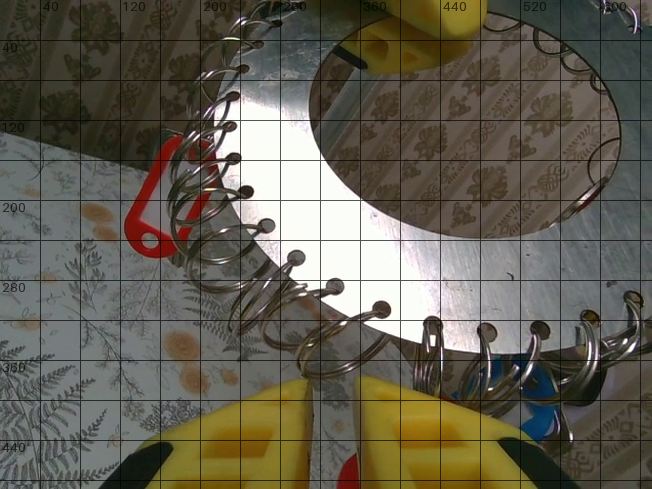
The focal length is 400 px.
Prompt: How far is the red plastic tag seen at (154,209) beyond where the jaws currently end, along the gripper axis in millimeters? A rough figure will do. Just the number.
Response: 65

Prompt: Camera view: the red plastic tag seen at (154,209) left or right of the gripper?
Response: left

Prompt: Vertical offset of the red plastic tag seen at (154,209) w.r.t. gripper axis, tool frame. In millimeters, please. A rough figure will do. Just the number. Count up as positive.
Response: +23

